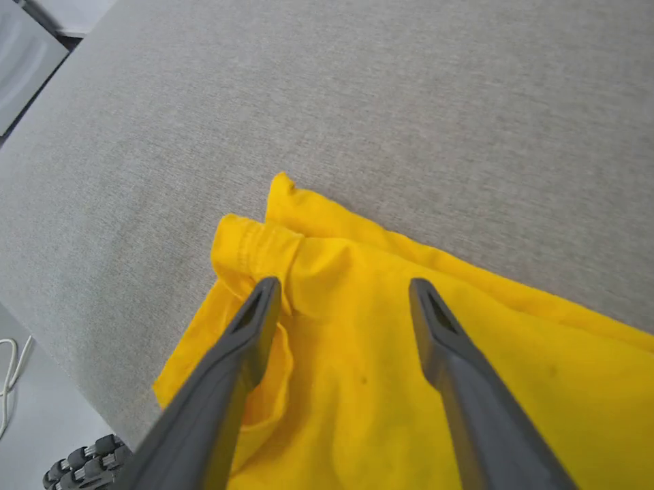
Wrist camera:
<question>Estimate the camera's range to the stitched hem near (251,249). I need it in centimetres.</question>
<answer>about 14.7 centimetres</answer>
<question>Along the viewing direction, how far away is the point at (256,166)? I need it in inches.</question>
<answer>about 8.6 inches</answer>
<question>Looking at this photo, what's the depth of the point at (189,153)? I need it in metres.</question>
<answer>about 0.248 metres</answer>
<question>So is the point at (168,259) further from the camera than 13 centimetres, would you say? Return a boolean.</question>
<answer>true</answer>
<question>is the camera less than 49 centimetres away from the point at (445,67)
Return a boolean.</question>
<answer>true</answer>
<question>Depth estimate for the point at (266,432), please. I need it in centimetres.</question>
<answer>about 13.3 centimetres</answer>
